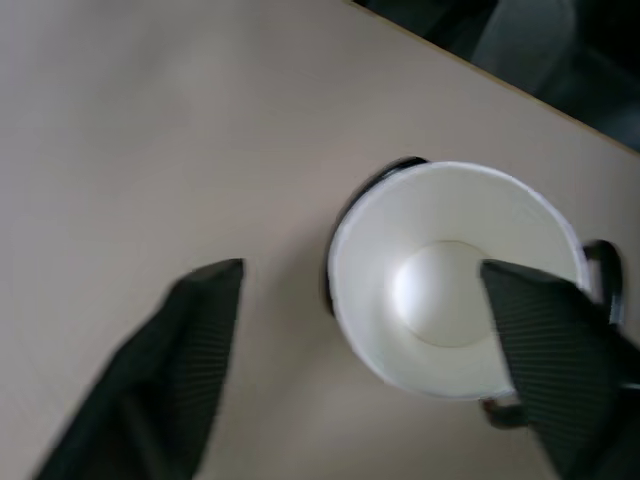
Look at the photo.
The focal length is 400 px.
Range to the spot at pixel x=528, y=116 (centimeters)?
approx. 23.9 cm
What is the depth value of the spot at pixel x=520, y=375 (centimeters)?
approx. 8.4 cm
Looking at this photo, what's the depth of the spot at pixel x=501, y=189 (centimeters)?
approx. 14.5 cm
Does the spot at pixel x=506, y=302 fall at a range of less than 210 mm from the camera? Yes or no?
yes
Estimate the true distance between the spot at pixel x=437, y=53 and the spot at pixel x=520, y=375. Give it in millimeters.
approx. 242 mm
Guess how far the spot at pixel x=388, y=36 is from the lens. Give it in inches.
approx. 10.9 in
